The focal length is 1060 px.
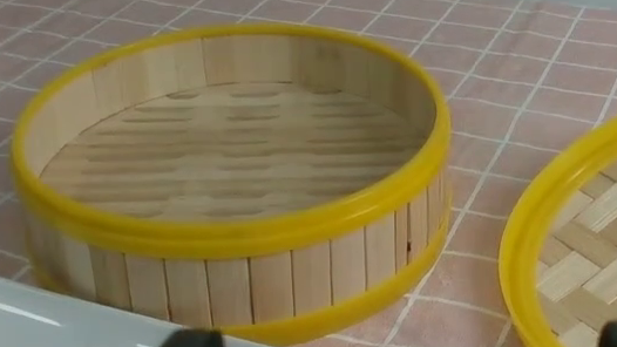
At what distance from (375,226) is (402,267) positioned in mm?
37

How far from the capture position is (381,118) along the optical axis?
0.617 metres

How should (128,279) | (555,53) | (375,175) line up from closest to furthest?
1. (128,279)
2. (375,175)
3. (555,53)

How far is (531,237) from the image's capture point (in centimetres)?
53.1

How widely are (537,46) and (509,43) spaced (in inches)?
0.81

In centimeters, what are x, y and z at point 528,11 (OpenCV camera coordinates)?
(17.1, -12.7, 81.5)

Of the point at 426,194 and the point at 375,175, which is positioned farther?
the point at 375,175

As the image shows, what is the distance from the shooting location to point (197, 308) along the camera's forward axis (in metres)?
0.484

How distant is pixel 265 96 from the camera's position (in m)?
0.650

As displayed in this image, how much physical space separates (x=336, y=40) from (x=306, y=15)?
0.198m

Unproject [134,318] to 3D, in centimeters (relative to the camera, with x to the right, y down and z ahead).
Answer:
(-7.8, 6.5, 48.4)

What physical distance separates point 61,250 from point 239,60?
0.195 meters

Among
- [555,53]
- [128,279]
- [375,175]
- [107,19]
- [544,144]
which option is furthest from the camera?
[107,19]

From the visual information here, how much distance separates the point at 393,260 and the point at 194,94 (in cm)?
20.5

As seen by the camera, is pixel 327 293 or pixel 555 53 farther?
pixel 555 53

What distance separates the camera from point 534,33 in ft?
2.557

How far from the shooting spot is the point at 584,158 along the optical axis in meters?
0.562

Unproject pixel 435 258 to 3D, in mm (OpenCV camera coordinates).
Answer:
(65, 44, 545)

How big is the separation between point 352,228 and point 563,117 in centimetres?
24.2

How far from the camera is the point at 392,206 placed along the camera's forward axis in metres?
0.491

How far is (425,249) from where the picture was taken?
0.528 meters

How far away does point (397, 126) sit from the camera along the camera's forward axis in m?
0.604
